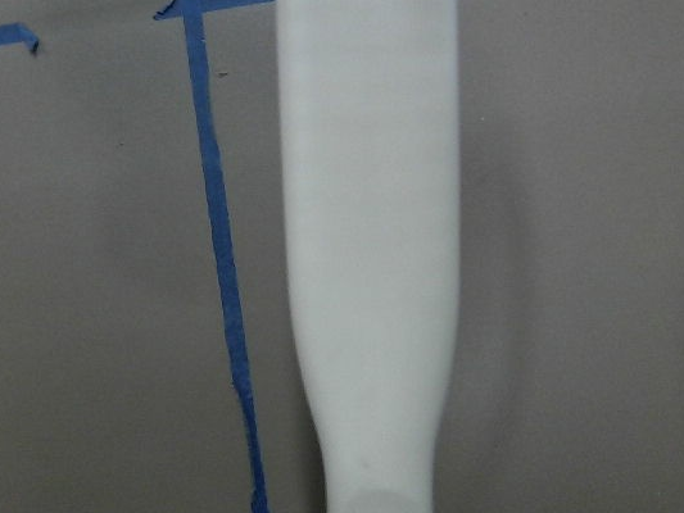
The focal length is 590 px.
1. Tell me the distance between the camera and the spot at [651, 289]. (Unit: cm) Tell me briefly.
Estimated at 30.4 centimetres.
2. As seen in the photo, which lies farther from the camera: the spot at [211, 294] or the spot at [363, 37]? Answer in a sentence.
The spot at [211, 294] is further away.
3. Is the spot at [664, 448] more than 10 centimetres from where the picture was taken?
Yes.
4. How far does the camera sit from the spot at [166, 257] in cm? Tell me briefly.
Somewhere near 30.4 centimetres.
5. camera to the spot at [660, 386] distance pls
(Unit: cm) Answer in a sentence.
Its depth is about 30.6 centimetres.
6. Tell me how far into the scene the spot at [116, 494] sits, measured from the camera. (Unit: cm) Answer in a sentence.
It's 31.1 centimetres away.
